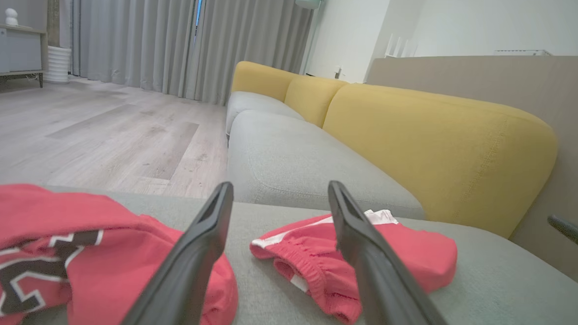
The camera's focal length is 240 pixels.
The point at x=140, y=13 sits two hundred eighty-seven centimetres from the camera.
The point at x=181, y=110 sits two hundred fifty-four centimetres from the camera.
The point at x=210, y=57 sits three hundred twenty-three centimetres from the camera.
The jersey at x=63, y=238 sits fifteen centimetres from the camera.
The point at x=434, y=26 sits one hundred sixty-six centimetres from the camera.
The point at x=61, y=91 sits two hundred ten centimetres from the camera.
